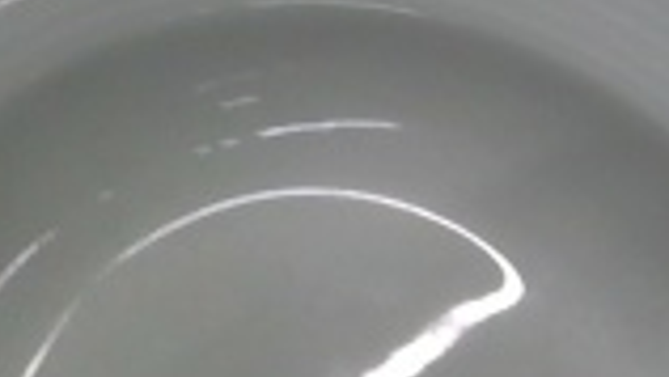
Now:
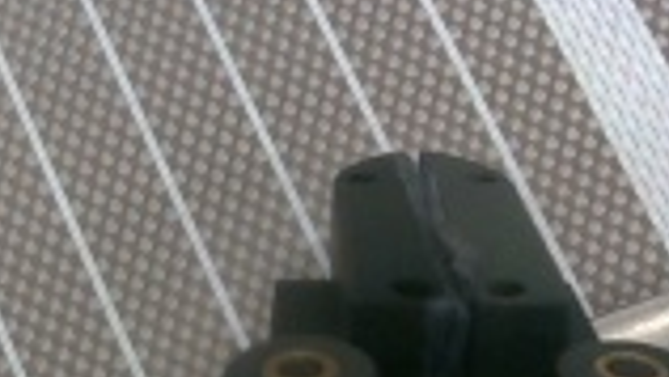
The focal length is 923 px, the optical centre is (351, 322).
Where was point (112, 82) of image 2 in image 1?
out of view
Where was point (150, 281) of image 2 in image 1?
out of view
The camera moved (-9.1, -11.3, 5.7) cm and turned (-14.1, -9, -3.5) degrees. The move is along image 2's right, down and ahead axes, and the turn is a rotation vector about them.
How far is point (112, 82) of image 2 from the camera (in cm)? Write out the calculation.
Same point in image 1: out of view, so can't triangulate
Estimated depth ≈ 10.9 cm
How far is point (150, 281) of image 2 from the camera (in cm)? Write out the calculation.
Same point in image 1: out of view, so can't triangulate
Estimated depth ≈ 10.6 cm
